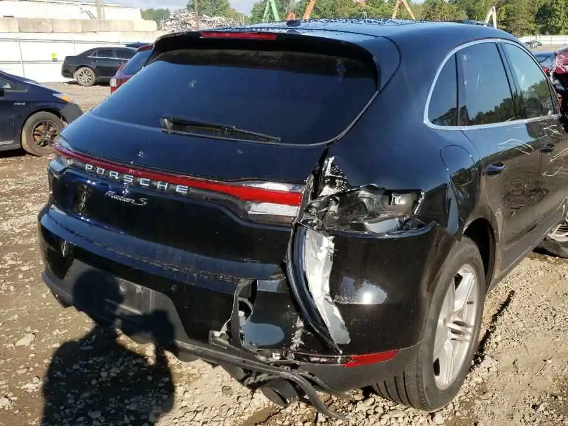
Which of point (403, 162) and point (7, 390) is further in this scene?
point (7, 390)

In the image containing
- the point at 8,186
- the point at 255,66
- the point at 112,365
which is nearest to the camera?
the point at 255,66

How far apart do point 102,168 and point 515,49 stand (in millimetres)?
2687

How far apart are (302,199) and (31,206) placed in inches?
194

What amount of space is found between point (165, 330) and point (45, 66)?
26.8m

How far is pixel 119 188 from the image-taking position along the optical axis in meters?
2.48

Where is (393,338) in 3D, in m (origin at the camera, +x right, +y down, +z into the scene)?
(0.43, 0.49, 2.21)

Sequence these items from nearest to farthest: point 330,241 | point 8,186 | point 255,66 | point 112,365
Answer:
point 330,241 → point 255,66 → point 112,365 → point 8,186

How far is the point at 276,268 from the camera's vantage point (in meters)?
2.14

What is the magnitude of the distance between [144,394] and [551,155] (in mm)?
2859

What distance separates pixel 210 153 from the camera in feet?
7.56

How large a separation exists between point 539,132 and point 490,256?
1028 millimetres

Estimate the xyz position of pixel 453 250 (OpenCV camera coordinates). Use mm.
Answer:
(732, 162, 2435)

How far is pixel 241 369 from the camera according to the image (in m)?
2.32

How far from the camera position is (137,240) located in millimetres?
2453

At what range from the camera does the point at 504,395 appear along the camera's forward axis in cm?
291

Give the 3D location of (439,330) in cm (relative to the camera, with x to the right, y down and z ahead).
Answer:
(71, 54, 259)

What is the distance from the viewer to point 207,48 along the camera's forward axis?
2874 millimetres

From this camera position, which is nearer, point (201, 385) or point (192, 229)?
point (192, 229)

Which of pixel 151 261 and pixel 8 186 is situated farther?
pixel 8 186

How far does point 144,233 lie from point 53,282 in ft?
2.42

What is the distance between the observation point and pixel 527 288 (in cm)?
417

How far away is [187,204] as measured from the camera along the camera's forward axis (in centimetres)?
228
